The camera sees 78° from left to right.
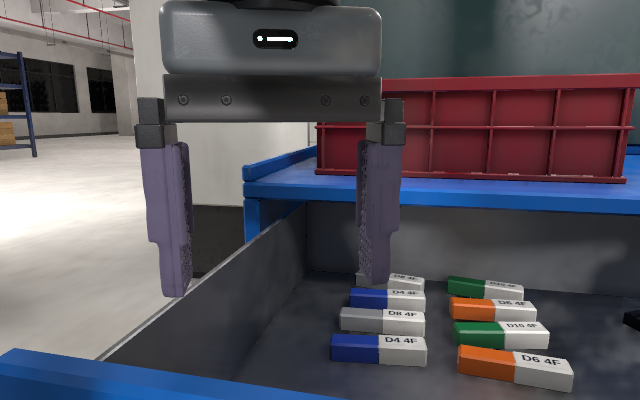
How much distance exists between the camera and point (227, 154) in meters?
1.955

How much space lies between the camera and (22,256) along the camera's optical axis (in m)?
2.615

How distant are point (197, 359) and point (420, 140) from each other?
1.147 ft

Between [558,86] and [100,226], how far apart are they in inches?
141.39

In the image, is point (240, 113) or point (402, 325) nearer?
point (240, 113)

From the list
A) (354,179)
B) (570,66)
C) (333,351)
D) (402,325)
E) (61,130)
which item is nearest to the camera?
(333,351)

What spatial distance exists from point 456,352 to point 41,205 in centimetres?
481.1

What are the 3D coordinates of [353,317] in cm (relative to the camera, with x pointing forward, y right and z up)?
(42.9, 3.6, -12.7)

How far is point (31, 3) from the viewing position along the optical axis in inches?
553.42

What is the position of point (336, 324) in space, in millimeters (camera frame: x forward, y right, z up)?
(450, 19, -141)

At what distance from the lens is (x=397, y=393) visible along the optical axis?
0.337 m

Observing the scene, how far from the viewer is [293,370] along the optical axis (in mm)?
368

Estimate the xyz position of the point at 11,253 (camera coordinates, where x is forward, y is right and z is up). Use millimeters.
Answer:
(2673, -2076, -360)

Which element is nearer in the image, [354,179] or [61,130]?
[354,179]

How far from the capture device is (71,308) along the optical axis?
1.901 metres

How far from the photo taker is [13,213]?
3788 mm

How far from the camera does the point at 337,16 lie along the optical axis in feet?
0.556

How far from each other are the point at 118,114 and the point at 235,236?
65.950ft

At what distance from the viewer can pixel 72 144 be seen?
1344.1cm

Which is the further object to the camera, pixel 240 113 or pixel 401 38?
pixel 401 38

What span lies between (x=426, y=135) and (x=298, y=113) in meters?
0.346

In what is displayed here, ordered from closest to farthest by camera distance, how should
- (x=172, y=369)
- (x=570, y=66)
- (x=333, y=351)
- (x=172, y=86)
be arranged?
(x=172, y=86) → (x=172, y=369) → (x=333, y=351) → (x=570, y=66)

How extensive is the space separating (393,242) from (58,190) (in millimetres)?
5558
